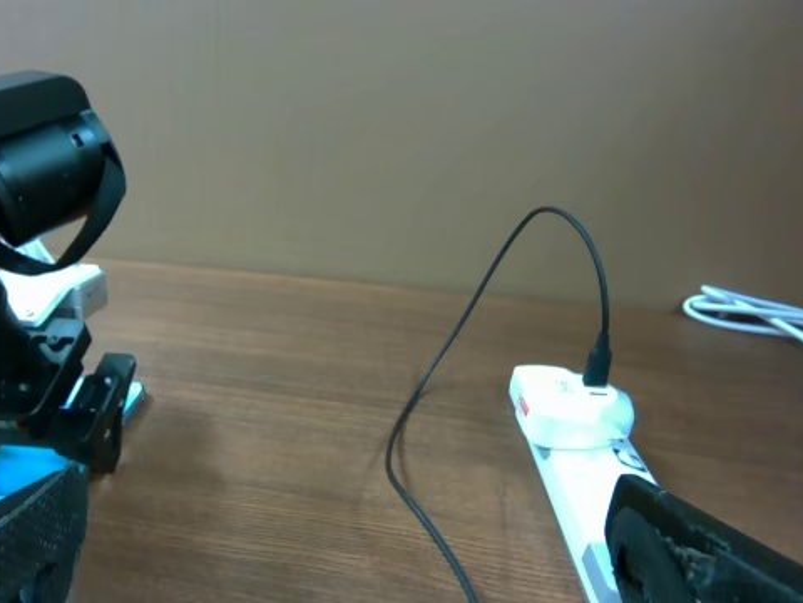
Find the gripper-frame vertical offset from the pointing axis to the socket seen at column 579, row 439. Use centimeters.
It's 15.2 cm down.
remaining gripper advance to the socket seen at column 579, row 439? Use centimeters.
It's 20.5 cm.
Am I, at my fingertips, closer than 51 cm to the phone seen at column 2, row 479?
yep
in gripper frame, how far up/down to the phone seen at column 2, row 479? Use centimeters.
You'd move 16.6 cm down.
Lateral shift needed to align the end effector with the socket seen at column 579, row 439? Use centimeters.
Estimate: 14.6 cm to the right.
